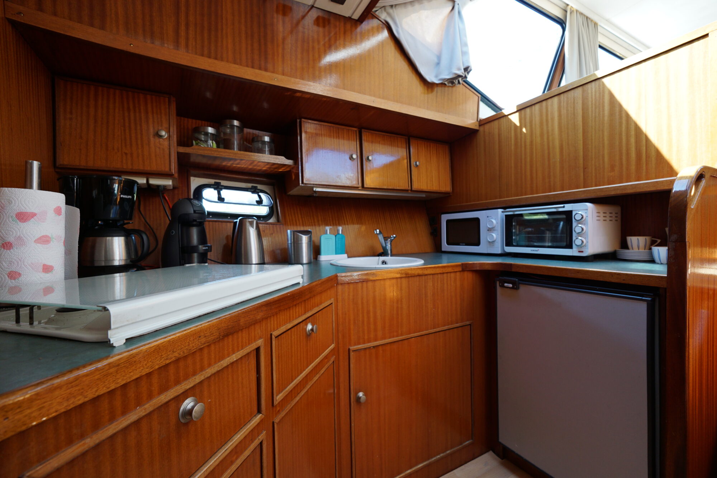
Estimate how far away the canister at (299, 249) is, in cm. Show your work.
Edges: (299, 230), (299, 264)
Actual size ~ 17.7 cm
Size in the image = 264 - 230 = 34 px
Focal length ~ 300 px
Depth = focal length * actual size / size in the image = 300 * 17.7 / 34 = 156.2 cm
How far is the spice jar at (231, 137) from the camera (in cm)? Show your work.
Edges: (231, 119), (231, 150)
Actual size ~ 16.0 cm
Size in the image = 150 - 119 = 31 px
Depth = focal length * actual size / size in the image = 300 * 16.0 / 31 = 154.8 cm
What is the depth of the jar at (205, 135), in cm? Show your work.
Edges: (192, 135), (218, 135)
Actual size ~ 12.7 cm
Size in the image = 218 - 192 = 26 px
Depth = focal length * actual size / size in the image = 300 * 12.7 / 26 = 146.5 cm
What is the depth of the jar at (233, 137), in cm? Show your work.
Edges: (231, 119), (231, 150)
Actual size ~ 16.0 cm
Size in the image = 150 - 119 = 31 px
Depth = focal length * actual size / size in the image = 300 * 16.0 / 31 = 154.8 cm
